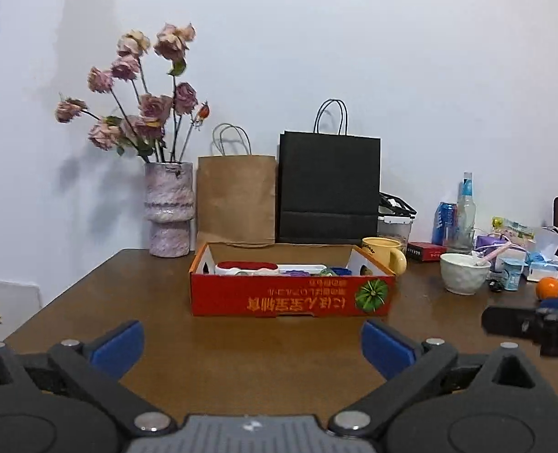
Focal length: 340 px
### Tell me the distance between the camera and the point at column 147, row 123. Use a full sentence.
The depth of the point at column 147, row 123 is 0.676 m.

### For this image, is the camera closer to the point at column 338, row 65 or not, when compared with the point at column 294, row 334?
No.

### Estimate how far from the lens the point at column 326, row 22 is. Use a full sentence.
The depth at the point at column 326, row 22 is 0.857 m.

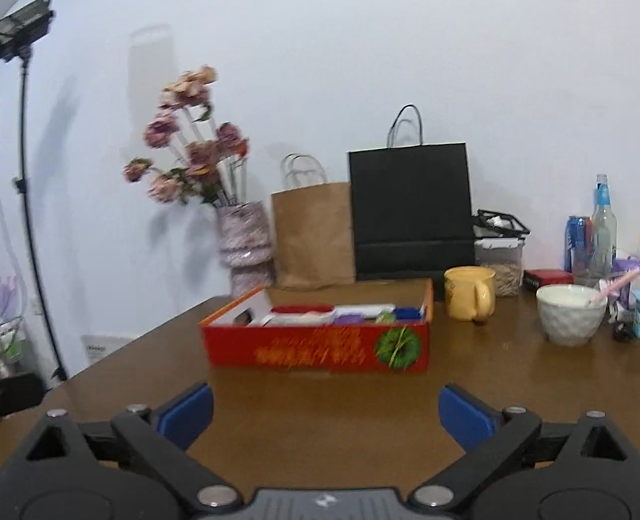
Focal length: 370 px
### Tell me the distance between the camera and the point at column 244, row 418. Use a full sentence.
The depth of the point at column 244, row 418 is 0.384 m.

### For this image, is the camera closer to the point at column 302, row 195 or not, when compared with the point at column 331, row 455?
No.

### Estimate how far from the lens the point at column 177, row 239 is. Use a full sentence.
The depth at the point at column 177, row 239 is 1.049 m.

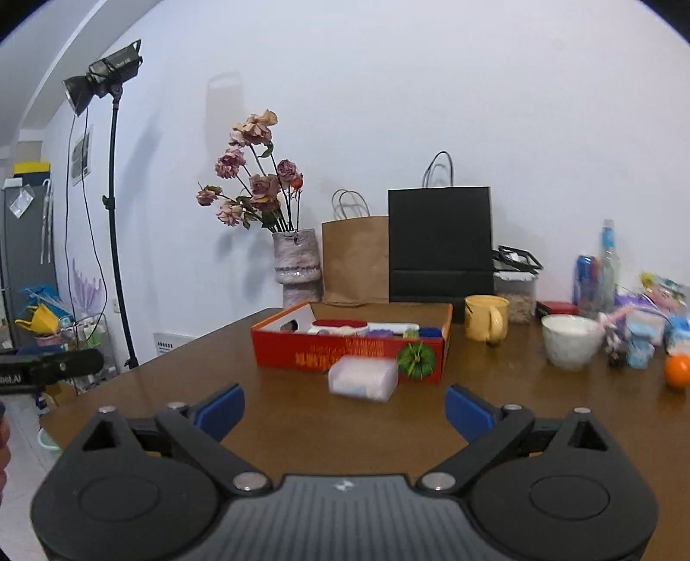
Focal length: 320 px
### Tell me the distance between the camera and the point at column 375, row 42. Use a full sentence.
The depth of the point at column 375, row 42 is 0.708 m.

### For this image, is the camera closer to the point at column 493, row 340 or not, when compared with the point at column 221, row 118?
Yes.

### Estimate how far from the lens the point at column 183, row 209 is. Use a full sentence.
The depth at the point at column 183, row 209 is 1.125 m.

